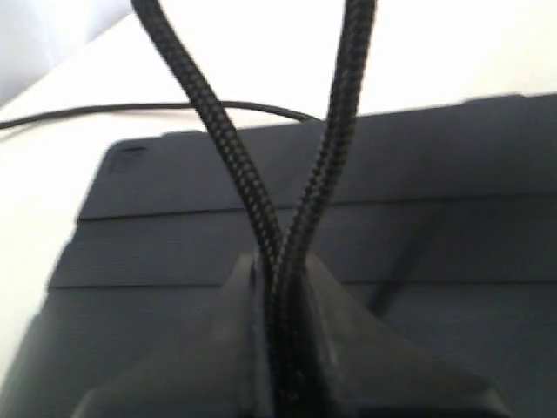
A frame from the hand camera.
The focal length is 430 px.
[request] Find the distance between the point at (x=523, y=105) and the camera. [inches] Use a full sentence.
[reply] From the viewpoint of this photo, the point at (x=523, y=105) is 7.9 inches away.
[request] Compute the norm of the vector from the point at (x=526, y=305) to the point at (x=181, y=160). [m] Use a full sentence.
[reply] A string stretched from the point at (x=526, y=305) to the point at (x=181, y=160) would measure 0.168 metres.
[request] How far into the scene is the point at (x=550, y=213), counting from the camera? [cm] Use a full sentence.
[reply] The depth of the point at (x=550, y=213) is 16.6 centimetres.
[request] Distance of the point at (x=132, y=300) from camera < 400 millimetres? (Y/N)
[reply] Y
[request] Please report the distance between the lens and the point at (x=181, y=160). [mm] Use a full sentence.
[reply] In this image, the depth of the point at (x=181, y=160) is roughly 229 millimetres.
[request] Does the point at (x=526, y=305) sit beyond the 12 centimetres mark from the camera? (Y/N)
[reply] Y
